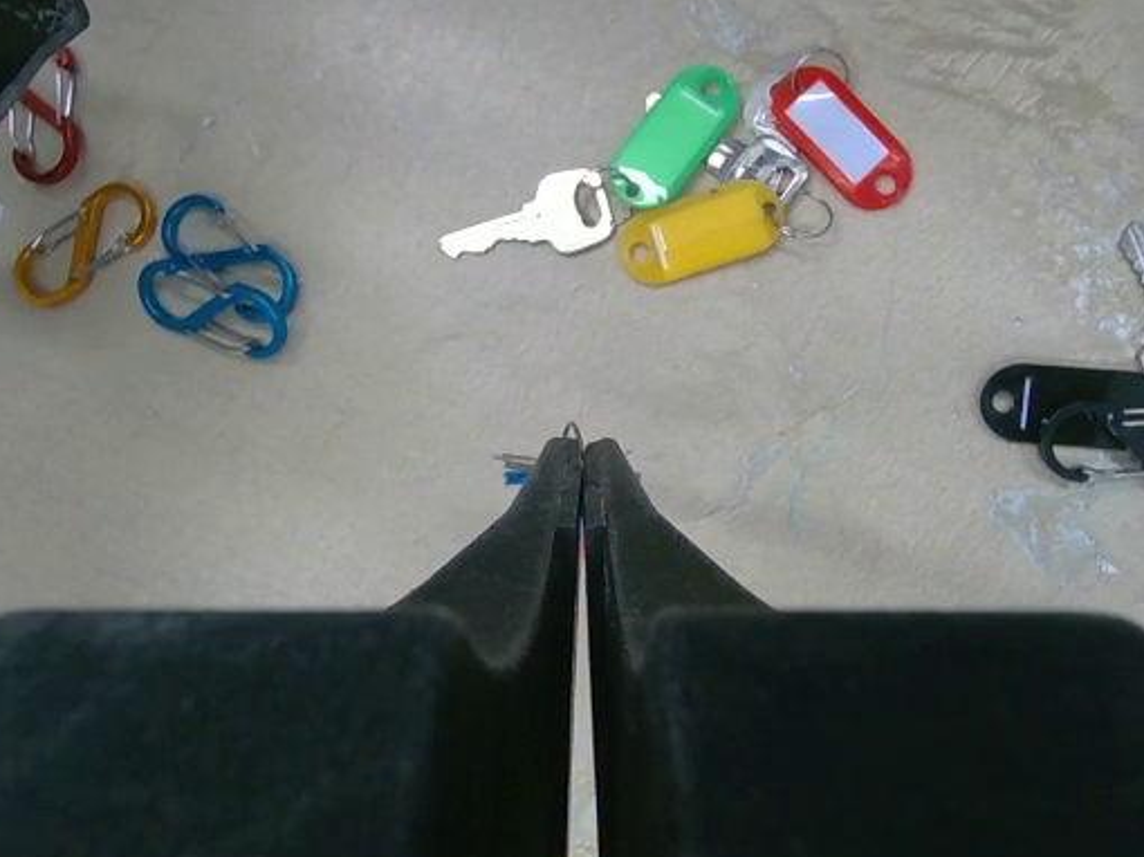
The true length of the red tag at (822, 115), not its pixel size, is 4.9 cm.
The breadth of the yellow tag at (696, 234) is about 2.1 cm.
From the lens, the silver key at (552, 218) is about 26.6 cm away.
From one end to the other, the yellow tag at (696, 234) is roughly 4.9 cm.
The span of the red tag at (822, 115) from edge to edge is 2.2 cm.
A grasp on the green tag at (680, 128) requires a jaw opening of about 2.1 cm.
